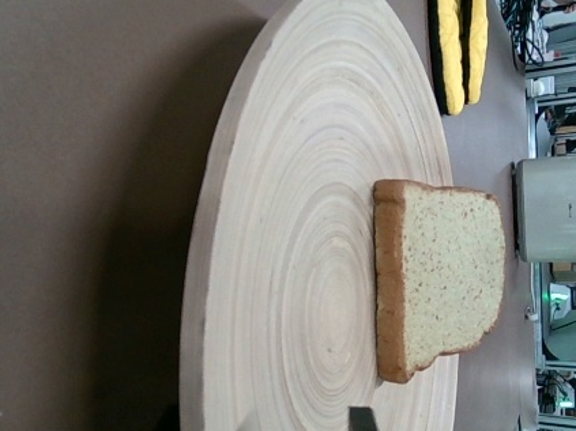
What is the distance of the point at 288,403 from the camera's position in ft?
0.682

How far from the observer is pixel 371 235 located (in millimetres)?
302

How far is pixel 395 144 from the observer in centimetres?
31.2

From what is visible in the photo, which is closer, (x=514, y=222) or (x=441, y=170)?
(x=441, y=170)

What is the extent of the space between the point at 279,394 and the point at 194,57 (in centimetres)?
12.9

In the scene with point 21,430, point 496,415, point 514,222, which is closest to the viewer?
point 21,430

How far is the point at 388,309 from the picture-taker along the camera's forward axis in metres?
0.297

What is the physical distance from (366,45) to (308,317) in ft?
0.430

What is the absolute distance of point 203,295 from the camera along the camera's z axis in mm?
124

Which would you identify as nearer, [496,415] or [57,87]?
[57,87]

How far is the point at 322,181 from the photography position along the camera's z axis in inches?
9.56

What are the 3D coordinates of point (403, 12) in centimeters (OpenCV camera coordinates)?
(9.7, -17.0, 44.4)

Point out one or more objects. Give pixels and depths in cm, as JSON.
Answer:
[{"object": "plate", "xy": [301, 244], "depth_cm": 22.7}]

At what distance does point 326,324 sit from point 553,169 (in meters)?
1.109

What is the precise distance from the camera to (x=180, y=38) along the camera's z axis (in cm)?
18.3

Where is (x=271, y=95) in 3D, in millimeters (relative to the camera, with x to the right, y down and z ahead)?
(-5, -37, 167)

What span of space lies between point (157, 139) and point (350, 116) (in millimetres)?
119

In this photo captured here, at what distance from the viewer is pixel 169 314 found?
17.1 cm
